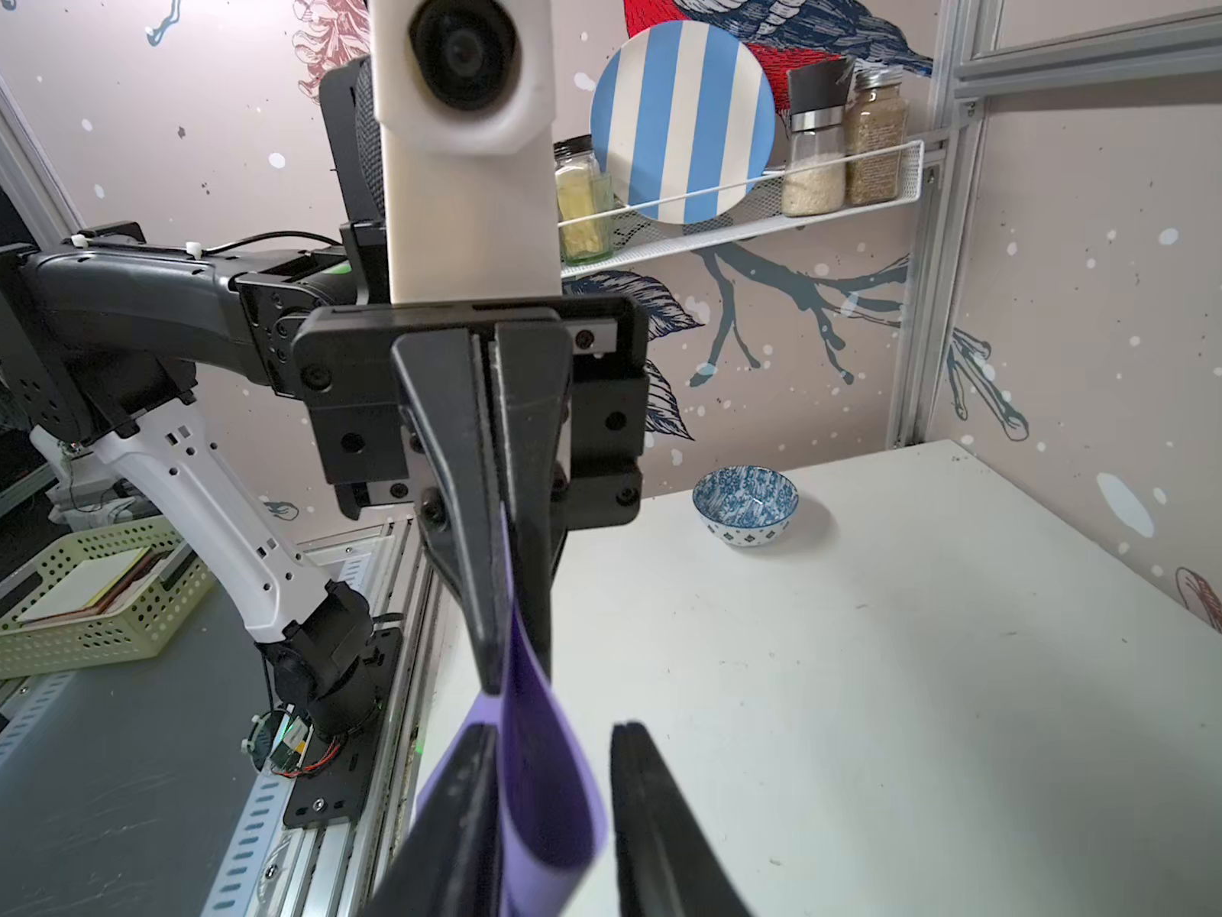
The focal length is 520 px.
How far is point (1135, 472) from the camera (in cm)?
49.9
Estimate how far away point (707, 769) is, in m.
0.43
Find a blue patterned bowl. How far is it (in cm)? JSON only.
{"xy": [743, 498], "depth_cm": 66.5}
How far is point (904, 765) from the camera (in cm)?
40.1
